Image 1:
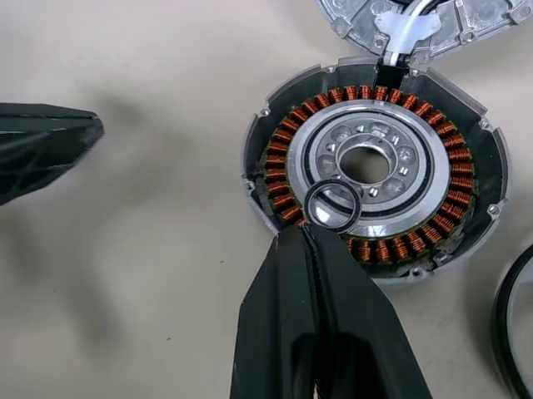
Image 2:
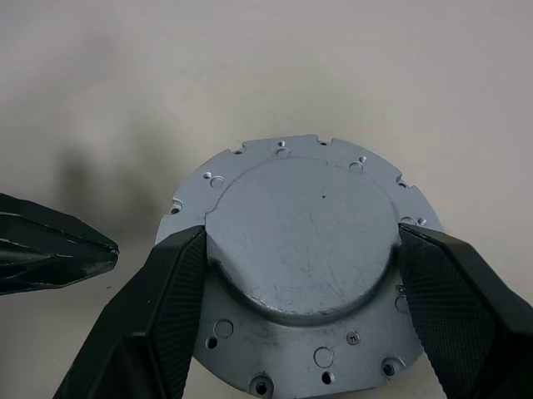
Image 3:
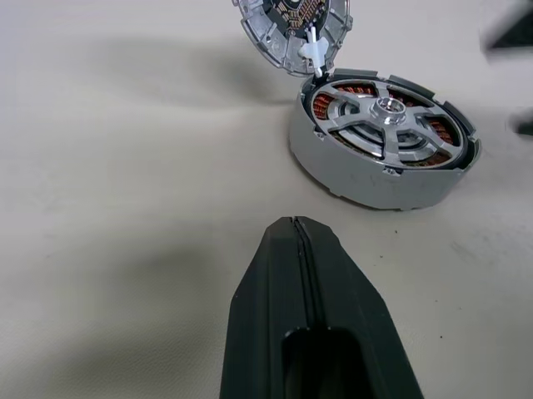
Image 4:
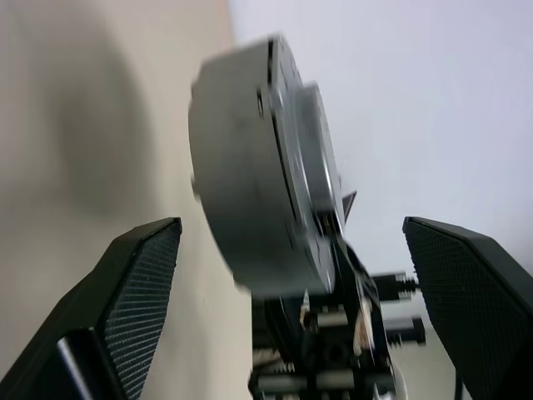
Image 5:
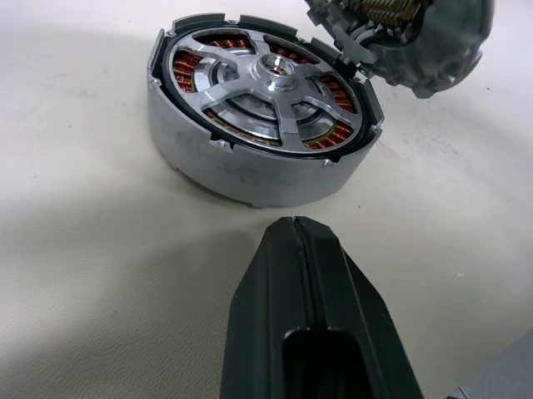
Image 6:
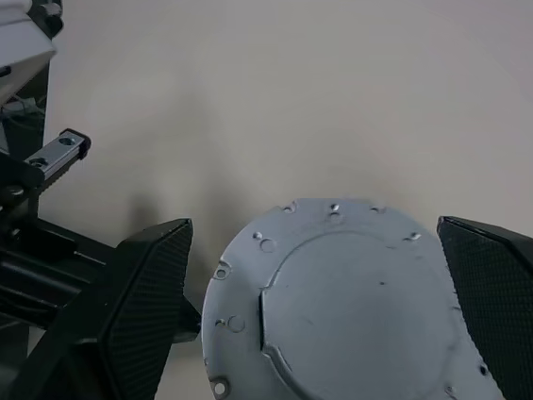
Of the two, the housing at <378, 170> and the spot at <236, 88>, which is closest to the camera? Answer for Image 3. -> The housing at <378, 170>, it seems.
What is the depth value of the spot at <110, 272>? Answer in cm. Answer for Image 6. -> Approximately 7.0 centimeters.
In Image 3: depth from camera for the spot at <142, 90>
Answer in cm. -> The camera is 19.9 centimeters from the spot at <142, 90>.
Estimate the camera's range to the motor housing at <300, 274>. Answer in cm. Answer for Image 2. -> The motor housing at <300, 274> sits about 8.9 centimeters away.
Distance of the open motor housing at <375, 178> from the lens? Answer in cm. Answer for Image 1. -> I'd estimate 12.8 centimeters.
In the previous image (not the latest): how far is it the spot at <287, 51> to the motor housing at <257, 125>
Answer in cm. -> About 5.8 centimeters apart.
